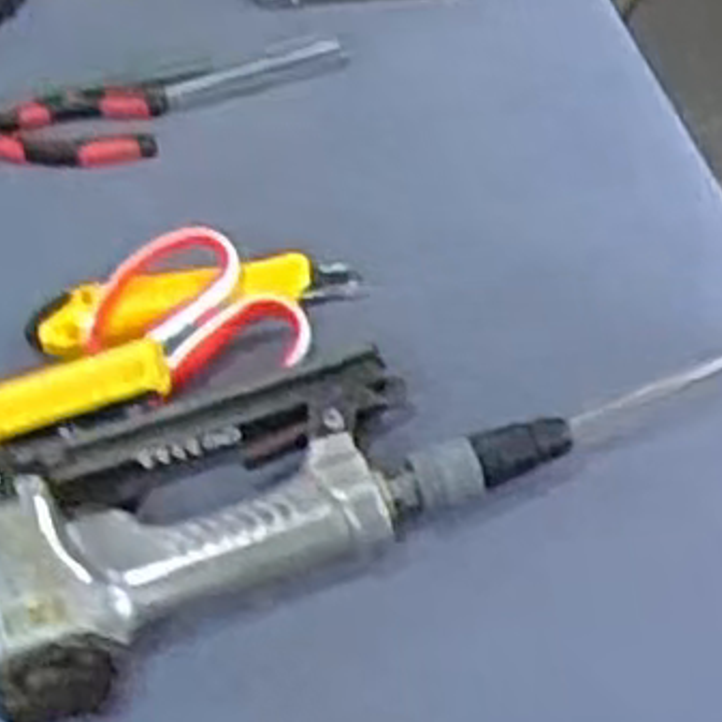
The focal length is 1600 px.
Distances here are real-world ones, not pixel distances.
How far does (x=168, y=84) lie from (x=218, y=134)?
6.2cm

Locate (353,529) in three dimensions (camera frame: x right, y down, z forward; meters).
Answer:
(-0.003, 0.070, 0.673)

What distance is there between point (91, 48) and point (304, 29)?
0.13m

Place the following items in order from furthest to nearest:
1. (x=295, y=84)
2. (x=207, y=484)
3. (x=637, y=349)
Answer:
(x=295, y=84), (x=637, y=349), (x=207, y=484)

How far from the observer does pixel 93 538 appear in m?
0.67

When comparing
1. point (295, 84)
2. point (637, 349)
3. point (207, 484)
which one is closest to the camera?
point (207, 484)

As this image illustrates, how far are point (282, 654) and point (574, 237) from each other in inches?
11.76

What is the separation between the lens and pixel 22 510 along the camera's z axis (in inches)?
26.66

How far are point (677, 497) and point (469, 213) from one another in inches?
8.69

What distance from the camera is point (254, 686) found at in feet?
2.10

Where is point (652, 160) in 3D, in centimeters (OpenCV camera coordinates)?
(15.8, -10.9, 86.5)

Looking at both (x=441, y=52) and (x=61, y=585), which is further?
(x=441, y=52)

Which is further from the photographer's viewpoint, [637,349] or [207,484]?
[637,349]

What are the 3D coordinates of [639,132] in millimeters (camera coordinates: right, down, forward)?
(153, -126, 873)

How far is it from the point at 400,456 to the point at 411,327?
12.2 centimetres

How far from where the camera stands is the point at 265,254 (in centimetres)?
80.6

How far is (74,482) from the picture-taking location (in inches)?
28.01

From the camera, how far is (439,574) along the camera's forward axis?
668mm

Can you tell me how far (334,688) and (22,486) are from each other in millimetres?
164

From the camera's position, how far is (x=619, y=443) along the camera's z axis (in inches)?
27.57

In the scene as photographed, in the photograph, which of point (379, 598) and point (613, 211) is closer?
point (379, 598)

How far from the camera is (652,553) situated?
2.208 ft

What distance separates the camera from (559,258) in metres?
0.83
